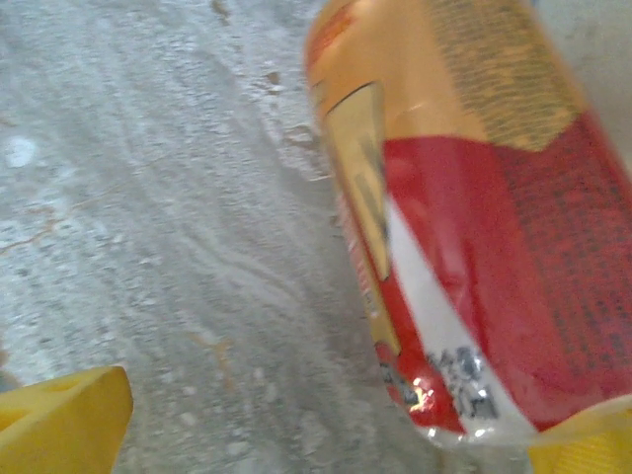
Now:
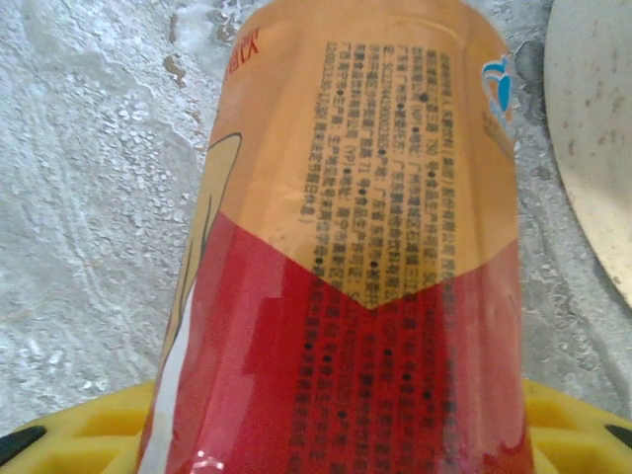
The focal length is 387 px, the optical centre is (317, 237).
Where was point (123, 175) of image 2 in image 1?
[176, 94]
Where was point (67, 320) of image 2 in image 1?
[127, 209]
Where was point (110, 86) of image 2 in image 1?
[166, 22]
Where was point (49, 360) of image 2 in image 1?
[113, 240]
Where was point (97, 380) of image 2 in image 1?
[153, 257]
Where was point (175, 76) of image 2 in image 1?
[221, 16]
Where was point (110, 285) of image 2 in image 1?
[163, 182]
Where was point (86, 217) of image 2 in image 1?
[144, 128]
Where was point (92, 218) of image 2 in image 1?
[150, 128]
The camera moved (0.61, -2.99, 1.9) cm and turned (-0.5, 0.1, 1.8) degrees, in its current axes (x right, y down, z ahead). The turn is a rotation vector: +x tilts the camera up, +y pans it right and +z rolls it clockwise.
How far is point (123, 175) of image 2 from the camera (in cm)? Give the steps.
Match in image 1: (176, 94)
Lens distortion: small
With the camera's turn undone = (176, 94) rotated by (0.5, -0.1, -1.8) degrees = (170, 95)
Disparity in y = 95 - 175 = -80 px
Pixels from centre = 95 - 237 = -142 px
Depth = (focal length * move down - pixels from centre * move ahead) / disparity = (387 * (-2.99) - (-142) * 1.9) / (-80) = (-1157.13 - (-269.8)) / (-80) = -887.33 / (-80) = 11.1 cm
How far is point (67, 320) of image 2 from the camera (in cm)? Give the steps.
Match in image 1: (127, 209)
Lens distortion: small
With the camera's turn undone = (127, 209) rotated by (0.5, -0.1, -1.8) degrees = (125, 212)
Disparity in y = 212 - 320 = -108 px
Pixels from centre = 212 - 237 = -25 px
Depth = (focal length * move down - pixels from centre * move ahead) / disparity = (387 * (-2.99) - (-25) * 1.9) / (-108) = (-1157.13 - (-47.5)) / (-108) = -1109.63 / (-108) = 10.3 cm
